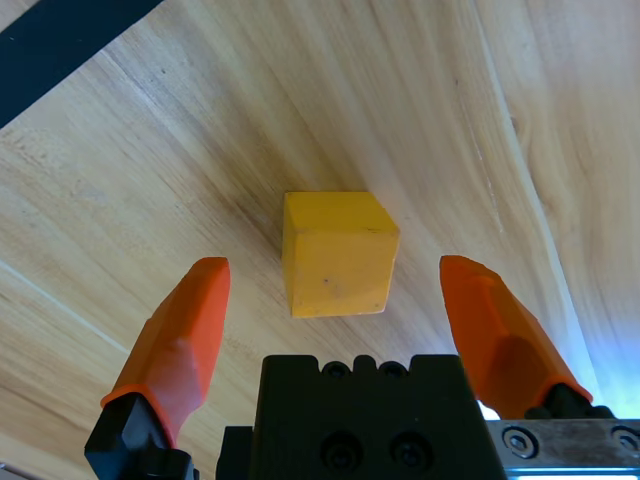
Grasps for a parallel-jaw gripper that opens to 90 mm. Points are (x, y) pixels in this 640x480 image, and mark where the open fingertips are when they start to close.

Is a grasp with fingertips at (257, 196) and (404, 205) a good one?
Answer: Yes

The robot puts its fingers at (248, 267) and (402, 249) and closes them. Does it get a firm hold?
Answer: Yes

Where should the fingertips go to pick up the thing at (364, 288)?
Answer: [[248, 236], [403, 239]]

